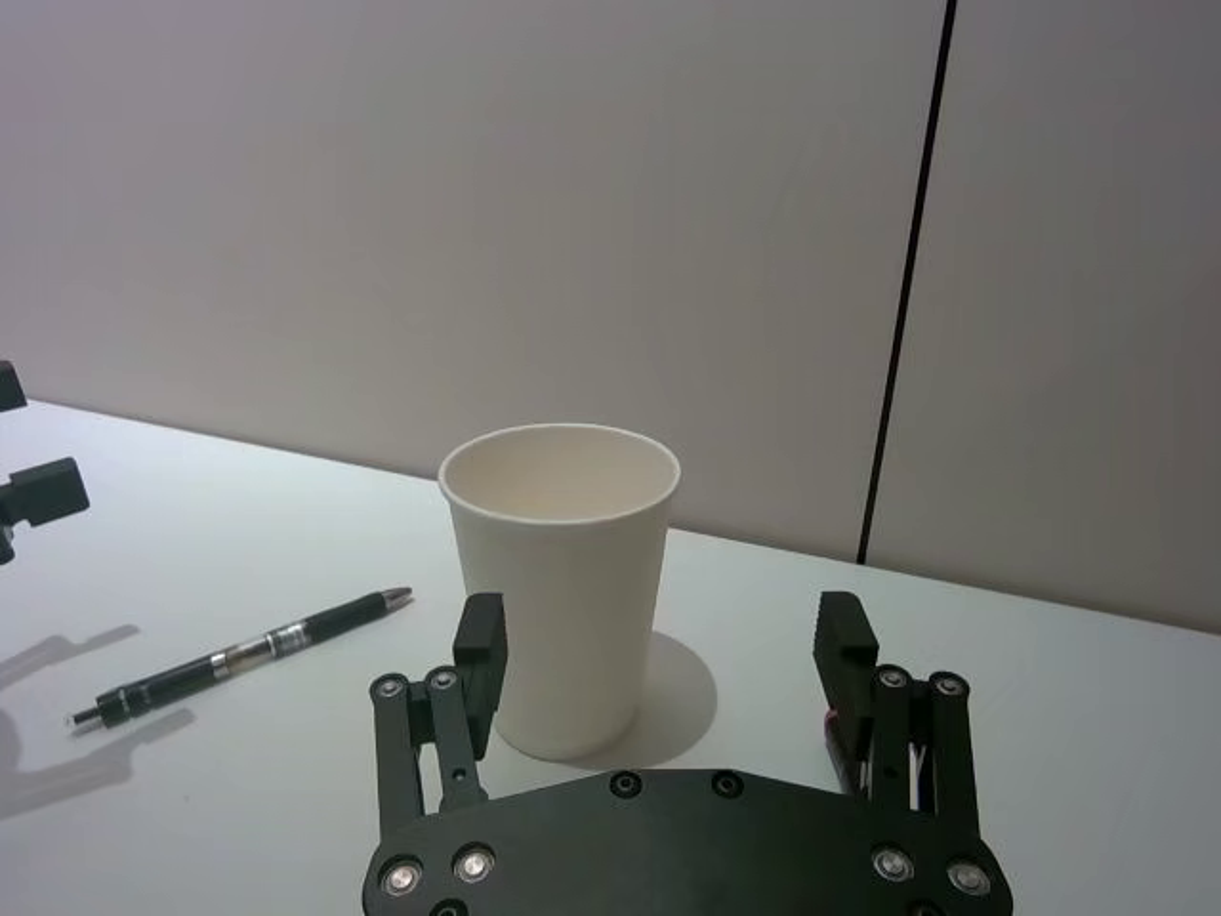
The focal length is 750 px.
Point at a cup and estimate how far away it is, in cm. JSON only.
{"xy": [558, 504], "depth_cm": 31.6}
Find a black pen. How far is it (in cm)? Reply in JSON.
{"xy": [138, 697], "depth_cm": 31.1}
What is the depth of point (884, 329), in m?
0.381
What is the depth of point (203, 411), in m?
0.588
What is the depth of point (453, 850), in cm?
10.7
